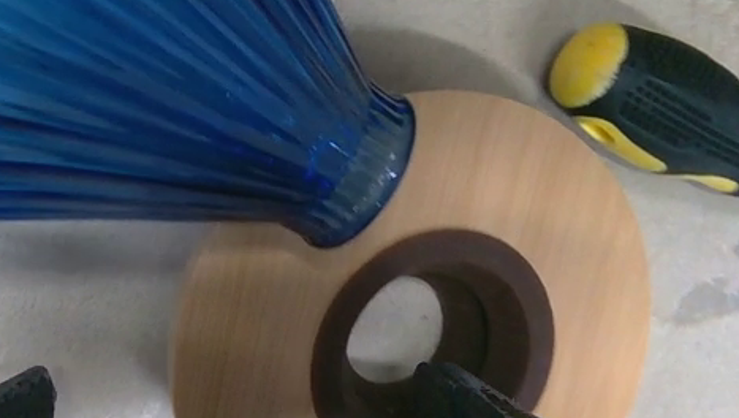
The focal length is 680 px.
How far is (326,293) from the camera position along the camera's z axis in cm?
14.3

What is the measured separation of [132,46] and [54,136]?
1.6 centimetres

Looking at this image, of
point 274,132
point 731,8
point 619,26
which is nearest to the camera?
point 274,132

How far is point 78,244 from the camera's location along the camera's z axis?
5.76 inches

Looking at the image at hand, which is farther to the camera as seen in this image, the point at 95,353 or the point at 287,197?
the point at 95,353

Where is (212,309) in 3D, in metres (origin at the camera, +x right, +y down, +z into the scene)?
(-0.032, 0.020, 0.135)

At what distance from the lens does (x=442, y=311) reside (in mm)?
183

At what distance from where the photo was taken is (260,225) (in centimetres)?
13.6

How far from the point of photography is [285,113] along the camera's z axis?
10.0cm

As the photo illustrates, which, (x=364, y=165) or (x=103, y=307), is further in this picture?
(x=103, y=307)

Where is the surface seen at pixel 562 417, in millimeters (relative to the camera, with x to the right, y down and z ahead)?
(48, 52, 173)

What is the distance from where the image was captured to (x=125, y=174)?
96mm

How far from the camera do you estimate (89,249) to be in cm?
14.7

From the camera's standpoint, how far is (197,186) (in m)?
0.103

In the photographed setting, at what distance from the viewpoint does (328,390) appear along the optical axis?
0.148 m

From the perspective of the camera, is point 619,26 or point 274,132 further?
point 619,26

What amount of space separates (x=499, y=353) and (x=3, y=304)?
0.117 m

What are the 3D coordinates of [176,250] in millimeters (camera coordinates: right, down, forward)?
(-45, 10, 155)

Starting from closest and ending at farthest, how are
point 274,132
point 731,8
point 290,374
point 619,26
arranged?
point 274,132 → point 290,374 → point 619,26 → point 731,8

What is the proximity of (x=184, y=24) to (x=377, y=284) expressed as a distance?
77 mm

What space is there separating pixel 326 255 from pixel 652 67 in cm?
8.6

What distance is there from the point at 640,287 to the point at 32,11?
0.151m
